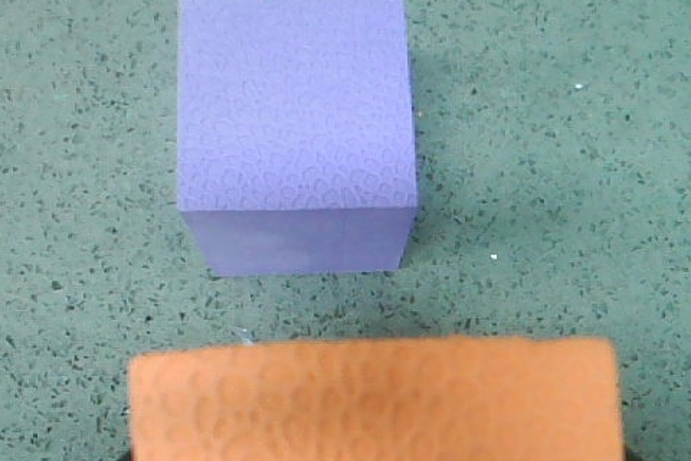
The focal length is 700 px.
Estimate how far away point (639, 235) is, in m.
0.242
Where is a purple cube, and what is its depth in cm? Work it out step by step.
Pixel: (297, 177)
Opposite edges: (179, 135), (413, 135)
Size in pixels = 413 − 179 = 234 px
Physical size ≈ 5.9 cm
Depth = focal length × physical size ÷ size in pixels = 700 × 5.9 ÷ 234 = 17.6 cm
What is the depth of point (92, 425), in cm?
21.7
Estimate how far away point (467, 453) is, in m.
0.084
